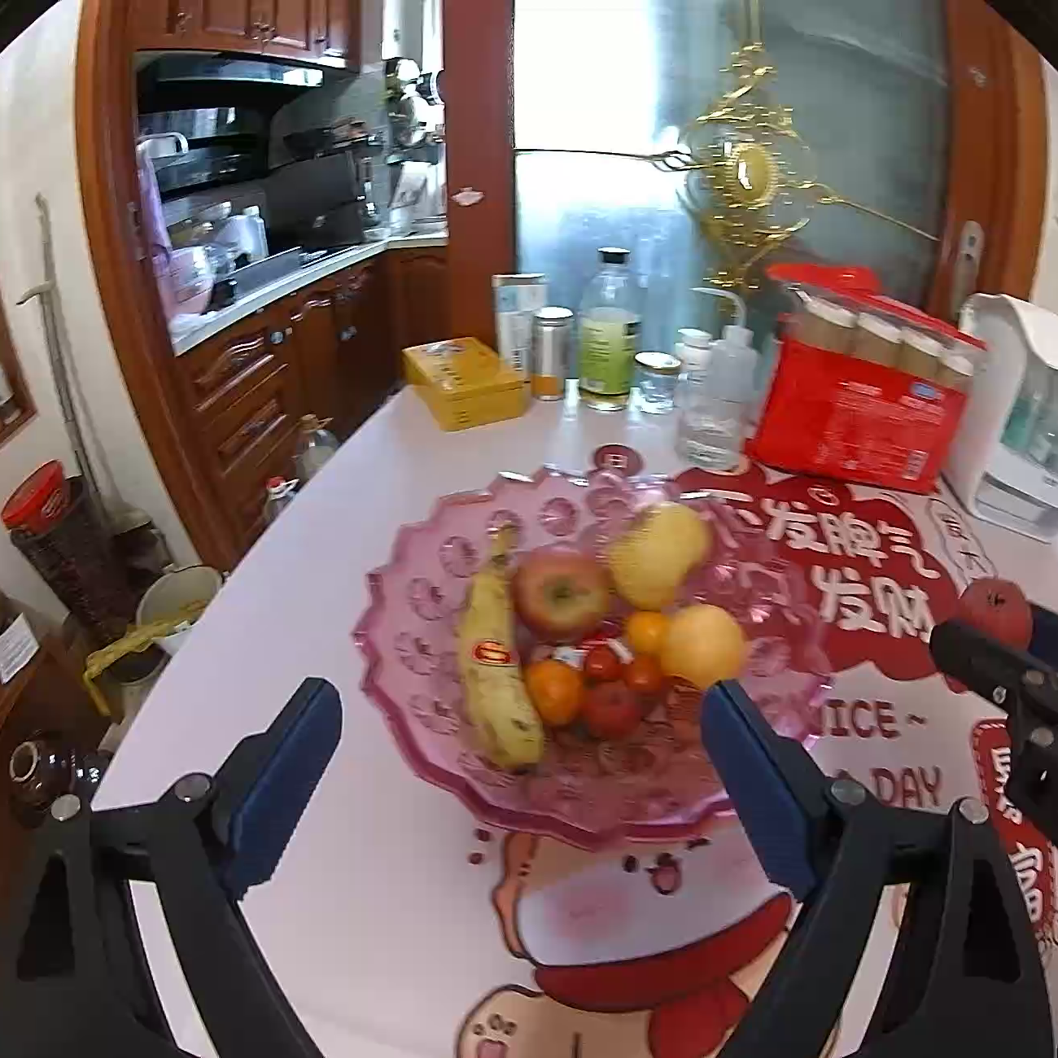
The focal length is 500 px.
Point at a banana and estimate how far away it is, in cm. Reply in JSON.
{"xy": [506, 721], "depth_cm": 23.2}
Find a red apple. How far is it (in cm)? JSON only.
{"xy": [560, 585], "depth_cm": 30.2}
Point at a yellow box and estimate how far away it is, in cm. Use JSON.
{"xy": [461, 380], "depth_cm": 54.9}
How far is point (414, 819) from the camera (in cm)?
24.7
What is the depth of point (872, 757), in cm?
25.6
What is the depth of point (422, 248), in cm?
176.6
